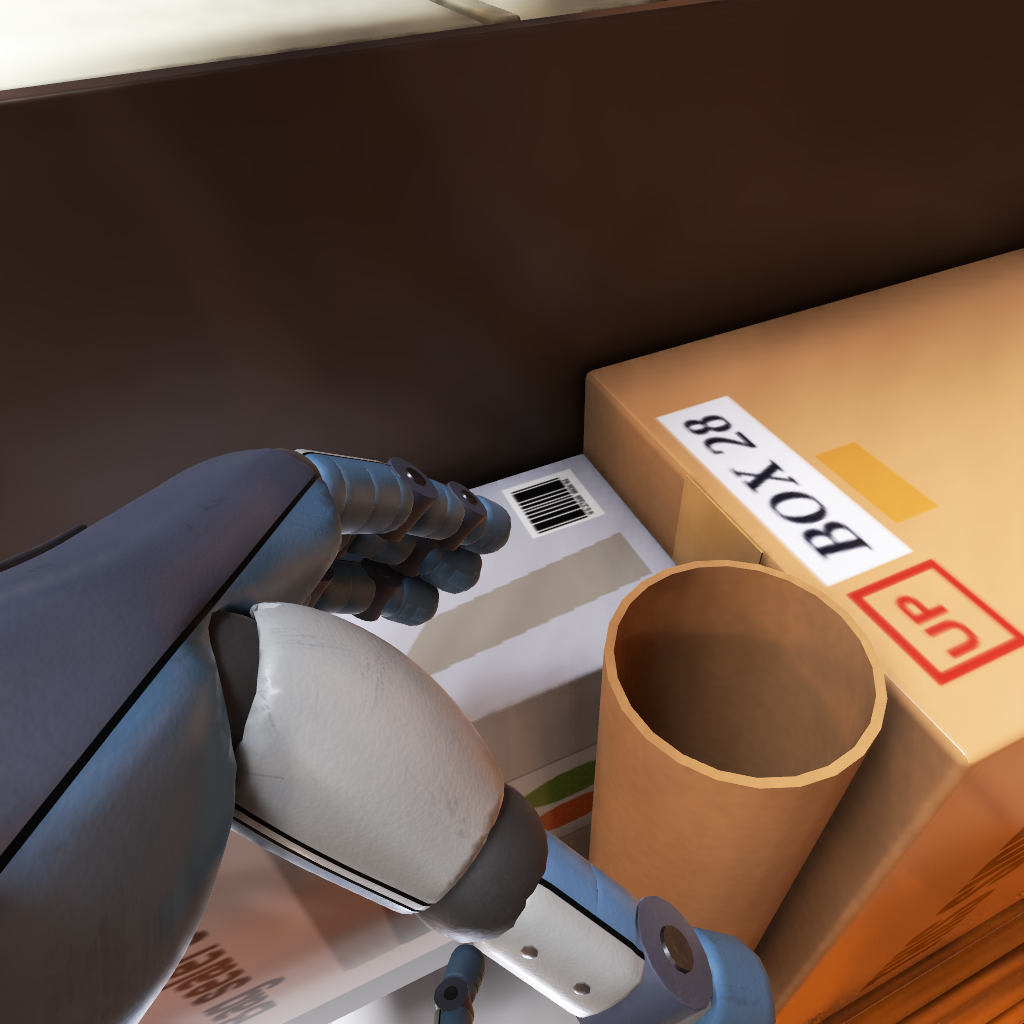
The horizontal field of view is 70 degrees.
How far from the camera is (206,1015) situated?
1.144 ft

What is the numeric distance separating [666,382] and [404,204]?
5.82 inches

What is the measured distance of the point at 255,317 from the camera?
294 mm

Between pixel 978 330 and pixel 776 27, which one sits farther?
pixel 978 330

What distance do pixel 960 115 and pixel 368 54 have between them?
310 mm

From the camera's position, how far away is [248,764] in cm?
7.3

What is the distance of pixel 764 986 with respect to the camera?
4.08 inches

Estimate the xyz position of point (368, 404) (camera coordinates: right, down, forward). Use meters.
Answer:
(-0.067, -0.050, 0.340)

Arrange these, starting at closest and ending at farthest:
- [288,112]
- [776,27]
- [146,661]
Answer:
[146,661], [288,112], [776,27]

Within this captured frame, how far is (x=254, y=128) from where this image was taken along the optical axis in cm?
25.3

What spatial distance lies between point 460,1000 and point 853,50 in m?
0.439

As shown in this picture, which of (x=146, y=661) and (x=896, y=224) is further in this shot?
(x=896, y=224)

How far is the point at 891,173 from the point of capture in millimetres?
382

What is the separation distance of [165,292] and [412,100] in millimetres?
116

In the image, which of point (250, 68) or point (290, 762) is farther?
point (250, 68)

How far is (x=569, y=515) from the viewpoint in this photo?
0.364 metres

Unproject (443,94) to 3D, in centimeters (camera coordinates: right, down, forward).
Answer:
(-2.5, -15.4, 27.1)

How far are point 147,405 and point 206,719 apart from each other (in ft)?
0.875

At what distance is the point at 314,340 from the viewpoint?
0.310 m

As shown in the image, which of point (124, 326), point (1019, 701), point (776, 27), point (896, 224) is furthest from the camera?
point (896, 224)

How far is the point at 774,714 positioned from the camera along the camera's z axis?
29.2 centimetres

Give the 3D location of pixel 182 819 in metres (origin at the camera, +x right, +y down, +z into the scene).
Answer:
(-0.029, 0.027, 0.064)

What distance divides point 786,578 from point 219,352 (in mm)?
234
